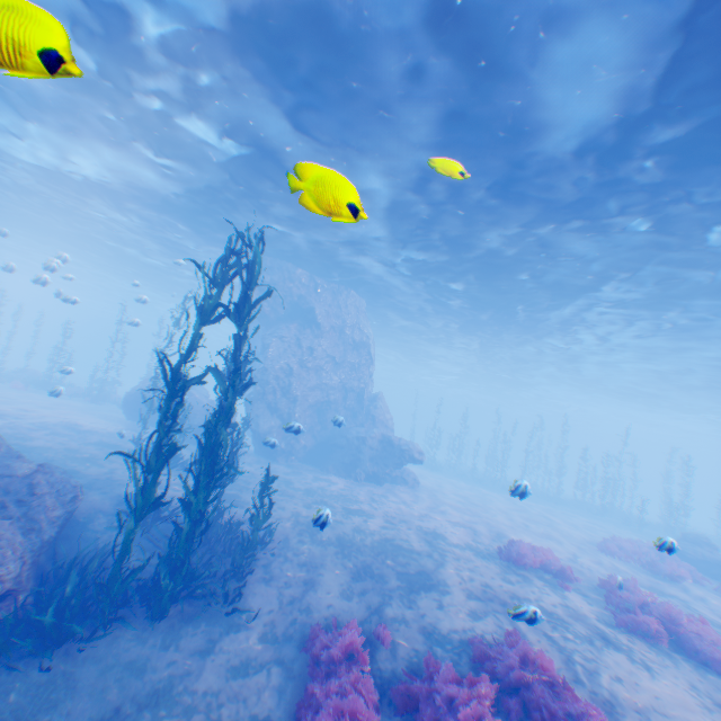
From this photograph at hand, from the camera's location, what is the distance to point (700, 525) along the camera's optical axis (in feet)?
152

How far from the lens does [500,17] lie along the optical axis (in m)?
7.65

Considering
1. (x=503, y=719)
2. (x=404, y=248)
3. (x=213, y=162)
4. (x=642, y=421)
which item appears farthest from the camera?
(x=642, y=421)

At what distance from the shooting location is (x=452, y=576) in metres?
10.7

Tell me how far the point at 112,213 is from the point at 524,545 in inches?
1146

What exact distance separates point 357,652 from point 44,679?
5.40 metres

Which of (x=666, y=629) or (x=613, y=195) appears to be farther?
(x=613, y=195)

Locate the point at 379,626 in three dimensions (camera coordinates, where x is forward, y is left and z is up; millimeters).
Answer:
(7906, -408, -5843)

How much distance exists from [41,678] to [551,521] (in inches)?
1009

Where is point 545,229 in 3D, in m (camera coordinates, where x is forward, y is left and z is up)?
(14.40, -7.40, 5.24)

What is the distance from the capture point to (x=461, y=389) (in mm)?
68375

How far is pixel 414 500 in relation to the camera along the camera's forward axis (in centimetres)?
1975

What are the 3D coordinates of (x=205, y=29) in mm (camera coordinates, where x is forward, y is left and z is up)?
(9461, 4065, 8677)

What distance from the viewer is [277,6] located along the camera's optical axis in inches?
333

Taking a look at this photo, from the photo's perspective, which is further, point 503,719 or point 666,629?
point 666,629

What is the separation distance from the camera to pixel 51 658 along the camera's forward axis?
20.9 ft

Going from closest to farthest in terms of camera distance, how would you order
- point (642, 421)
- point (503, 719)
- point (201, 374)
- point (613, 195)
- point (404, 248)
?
point (503, 719)
point (201, 374)
point (613, 195)
point (404, 248)
point (642, 421)

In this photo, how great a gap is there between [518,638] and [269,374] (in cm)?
1767

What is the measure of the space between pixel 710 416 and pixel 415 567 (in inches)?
1918

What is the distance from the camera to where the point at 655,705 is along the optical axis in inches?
261

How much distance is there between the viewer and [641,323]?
69.0 ft

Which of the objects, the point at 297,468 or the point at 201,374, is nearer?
the point at 201,374

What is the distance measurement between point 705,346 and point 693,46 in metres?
21.3
